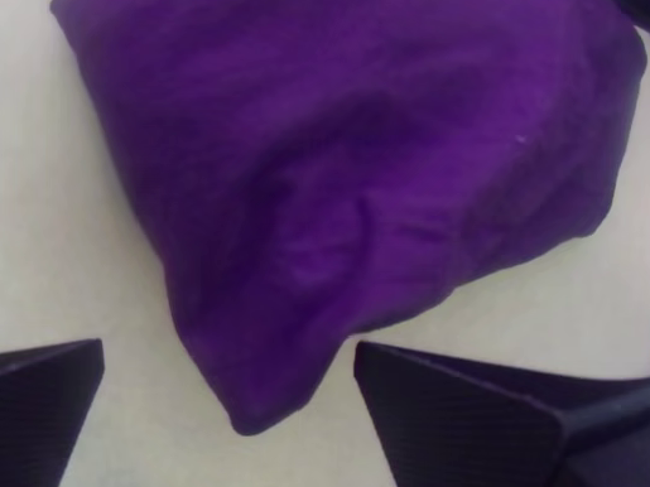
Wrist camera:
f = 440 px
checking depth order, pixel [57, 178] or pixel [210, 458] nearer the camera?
Pixel [57, 178].
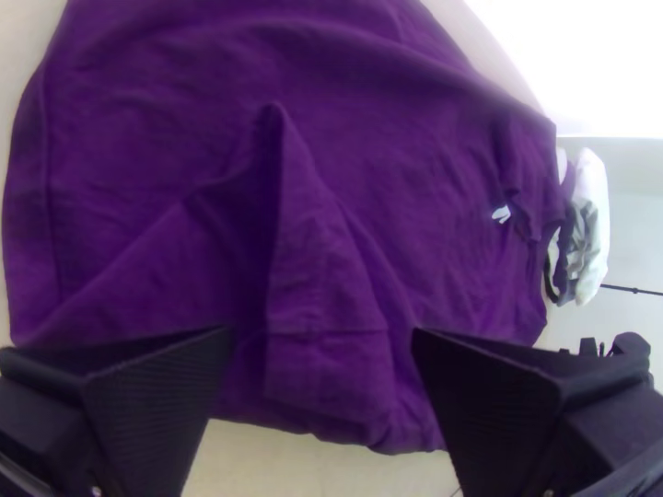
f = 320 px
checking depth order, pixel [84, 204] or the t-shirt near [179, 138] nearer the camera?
Pixel [84, 204].
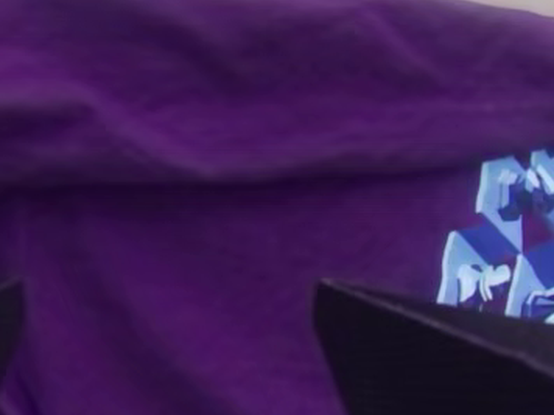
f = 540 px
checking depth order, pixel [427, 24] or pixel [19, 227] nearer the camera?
Pixel [19, 227].
